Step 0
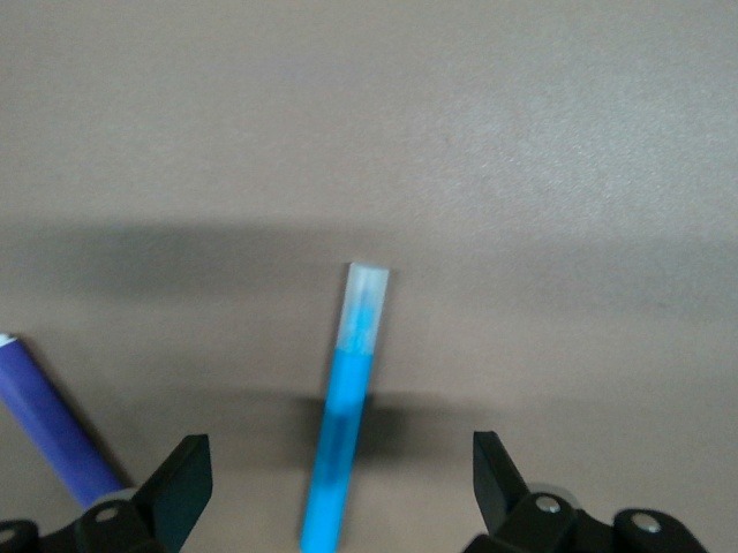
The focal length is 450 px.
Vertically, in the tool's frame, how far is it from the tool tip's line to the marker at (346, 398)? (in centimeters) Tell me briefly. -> 1.0 cm up.
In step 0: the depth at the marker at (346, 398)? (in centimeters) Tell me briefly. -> Looks like 17.8 cm.
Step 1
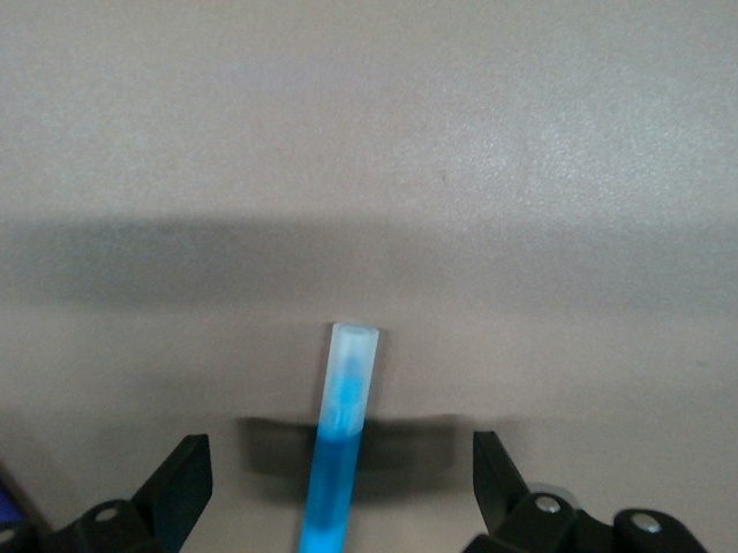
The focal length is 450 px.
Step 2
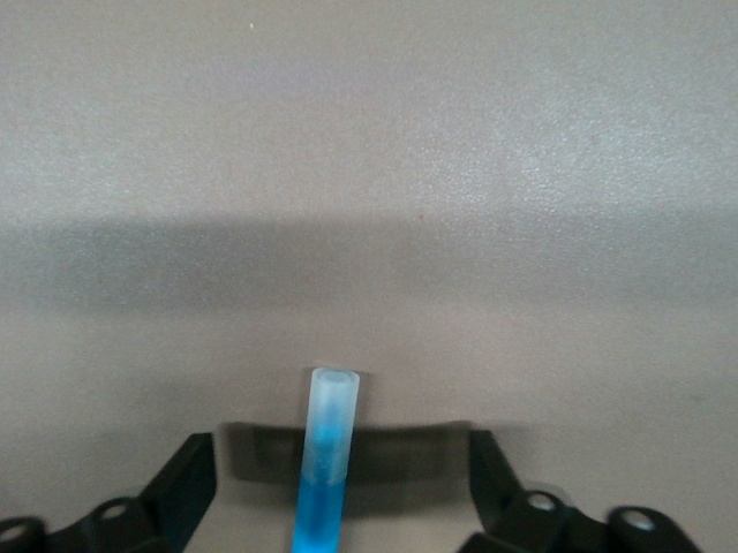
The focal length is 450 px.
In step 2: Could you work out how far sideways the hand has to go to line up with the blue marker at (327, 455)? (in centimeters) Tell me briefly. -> Approximately 0.3 cm to the left.
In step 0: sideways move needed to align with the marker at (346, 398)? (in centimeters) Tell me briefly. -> That's 0.1 cm to the right.
